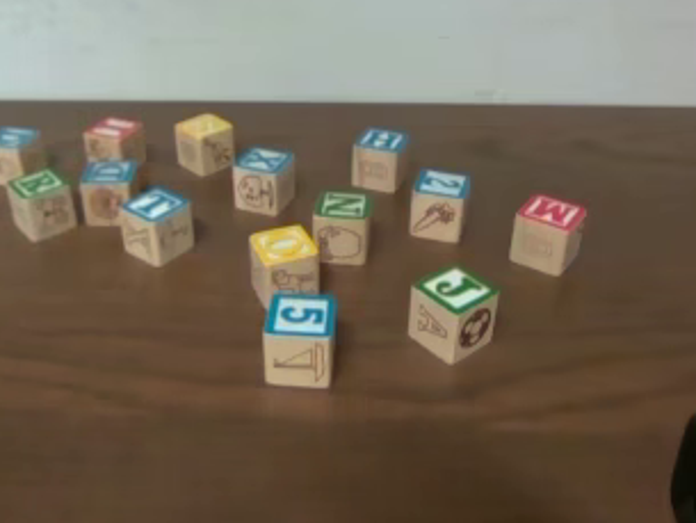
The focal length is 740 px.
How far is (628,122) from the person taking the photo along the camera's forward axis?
59.0cm

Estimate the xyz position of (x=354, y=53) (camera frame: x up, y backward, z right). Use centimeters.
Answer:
(16.7, -59.0, 0.5)

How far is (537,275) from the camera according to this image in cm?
42.2

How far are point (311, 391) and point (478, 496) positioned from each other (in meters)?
0.086

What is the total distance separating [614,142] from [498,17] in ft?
0.425

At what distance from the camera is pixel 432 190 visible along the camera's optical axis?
43.3 centimetres

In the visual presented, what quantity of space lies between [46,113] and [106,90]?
5.3cm

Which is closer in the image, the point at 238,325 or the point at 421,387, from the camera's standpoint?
the point at 421,387

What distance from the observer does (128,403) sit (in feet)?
1.081

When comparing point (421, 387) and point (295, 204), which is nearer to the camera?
point (421, 387)

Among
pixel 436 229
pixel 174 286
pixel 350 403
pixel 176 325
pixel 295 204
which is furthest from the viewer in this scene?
pixel 295 204

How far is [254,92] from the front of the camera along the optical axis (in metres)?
0.608

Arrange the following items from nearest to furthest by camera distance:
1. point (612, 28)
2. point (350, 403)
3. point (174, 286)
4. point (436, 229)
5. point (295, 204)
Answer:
point (350, 403) → point (174, 286) → point (436, 229) → point (295, 204) → point (612, 28)

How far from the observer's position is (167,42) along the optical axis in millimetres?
584

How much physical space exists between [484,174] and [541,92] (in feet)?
0.453

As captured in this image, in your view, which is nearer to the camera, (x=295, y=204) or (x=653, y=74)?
(x=295, y=204)

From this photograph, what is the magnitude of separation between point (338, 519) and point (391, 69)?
1.322 feet

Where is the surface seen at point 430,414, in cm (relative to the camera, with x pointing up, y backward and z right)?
(-6.6, -33.2, 3.5)

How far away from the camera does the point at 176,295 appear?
395 mm

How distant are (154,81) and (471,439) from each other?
418 millimetres

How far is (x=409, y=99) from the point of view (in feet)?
2.009

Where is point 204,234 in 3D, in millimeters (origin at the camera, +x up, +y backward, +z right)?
(17, -445, -88)

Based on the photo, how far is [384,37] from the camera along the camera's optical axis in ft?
1.912
